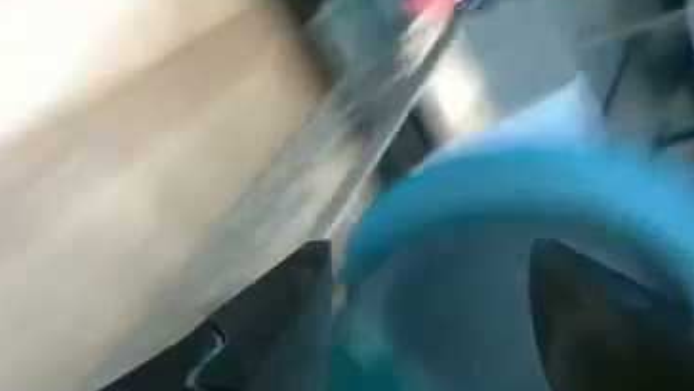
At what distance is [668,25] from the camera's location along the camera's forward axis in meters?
3.486

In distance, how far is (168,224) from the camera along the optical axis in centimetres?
30.8

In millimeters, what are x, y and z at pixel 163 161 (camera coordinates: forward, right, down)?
(311, -89, -17)

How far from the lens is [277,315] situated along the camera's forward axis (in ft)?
0.258

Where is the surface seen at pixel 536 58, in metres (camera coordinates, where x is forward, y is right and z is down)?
(2.835, 0.890, -0.643)

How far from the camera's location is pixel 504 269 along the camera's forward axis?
287 millimetres

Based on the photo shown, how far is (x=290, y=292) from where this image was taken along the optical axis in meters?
0.085

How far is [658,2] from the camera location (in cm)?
347.0

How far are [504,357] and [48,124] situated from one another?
0.750 feet

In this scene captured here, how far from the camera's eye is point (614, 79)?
359.3 centimetres

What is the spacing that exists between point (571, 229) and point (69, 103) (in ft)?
0.751

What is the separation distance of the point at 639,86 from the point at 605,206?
3942mm

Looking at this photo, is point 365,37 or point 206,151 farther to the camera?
point 365,37

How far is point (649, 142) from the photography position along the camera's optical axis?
3.795 meters

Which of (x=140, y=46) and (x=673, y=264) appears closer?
(x=673, y=264)

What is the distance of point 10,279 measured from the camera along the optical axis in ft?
0.825

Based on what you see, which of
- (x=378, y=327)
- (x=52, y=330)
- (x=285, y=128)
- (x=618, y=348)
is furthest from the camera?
(x=285, y=128)

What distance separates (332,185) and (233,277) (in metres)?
0.081

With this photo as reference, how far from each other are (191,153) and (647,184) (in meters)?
0.220

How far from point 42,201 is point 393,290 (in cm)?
15.7

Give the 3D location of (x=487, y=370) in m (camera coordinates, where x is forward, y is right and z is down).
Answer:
(0.295, 0.067, 0.083)

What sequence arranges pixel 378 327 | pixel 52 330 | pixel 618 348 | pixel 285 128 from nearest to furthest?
pixel 618 348
pixel 52 330
pixel 378 327
pixel 285 128

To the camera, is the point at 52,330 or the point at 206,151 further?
the point at 206,151
